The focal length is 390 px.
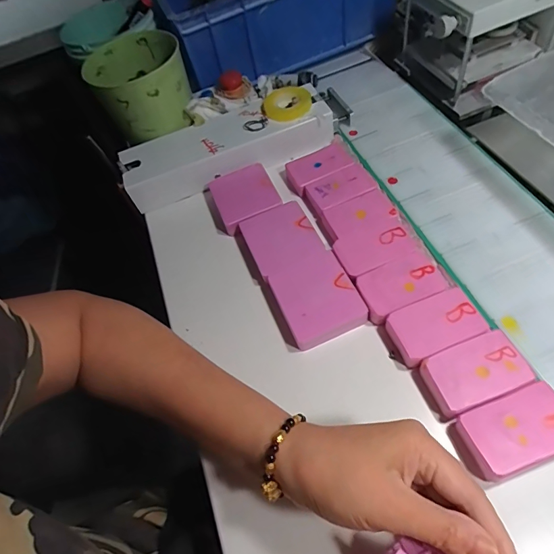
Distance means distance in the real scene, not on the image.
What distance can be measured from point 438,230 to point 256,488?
0.285 meters

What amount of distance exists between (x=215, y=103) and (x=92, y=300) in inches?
11.51

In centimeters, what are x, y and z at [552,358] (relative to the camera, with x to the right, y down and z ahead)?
(21.4, 6.3, 30.2)

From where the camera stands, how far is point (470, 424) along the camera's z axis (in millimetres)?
277

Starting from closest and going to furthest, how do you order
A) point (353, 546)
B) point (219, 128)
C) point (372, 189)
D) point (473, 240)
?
point (353, 546) → point (473, 240) → point (372, 189) → point (219, 128)

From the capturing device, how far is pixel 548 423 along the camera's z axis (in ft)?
0.873

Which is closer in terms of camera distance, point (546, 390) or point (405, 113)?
point (546, 390)

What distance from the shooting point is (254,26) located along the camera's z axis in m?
0.535

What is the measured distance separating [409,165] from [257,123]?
0.182 meters

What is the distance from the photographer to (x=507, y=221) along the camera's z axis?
1.236ft

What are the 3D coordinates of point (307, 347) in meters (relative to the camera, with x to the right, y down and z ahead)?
(0.026, 0.062, 0.342)

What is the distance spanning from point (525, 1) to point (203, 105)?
367mm

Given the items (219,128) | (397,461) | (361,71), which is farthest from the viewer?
(361,71)

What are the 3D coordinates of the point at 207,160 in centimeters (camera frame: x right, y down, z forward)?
(-8.1, -13.4, 45.0)

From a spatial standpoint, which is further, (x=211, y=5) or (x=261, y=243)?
(x=211, y=5)

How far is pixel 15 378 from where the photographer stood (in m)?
0.233

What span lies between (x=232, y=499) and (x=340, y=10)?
2.012ft

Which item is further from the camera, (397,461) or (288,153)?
(288,153)

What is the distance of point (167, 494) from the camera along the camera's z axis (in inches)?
16.82

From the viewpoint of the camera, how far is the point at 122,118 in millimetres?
464

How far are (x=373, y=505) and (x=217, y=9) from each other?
539 millimetres

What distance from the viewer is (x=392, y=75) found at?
0.536 metres

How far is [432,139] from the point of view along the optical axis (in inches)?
17.96
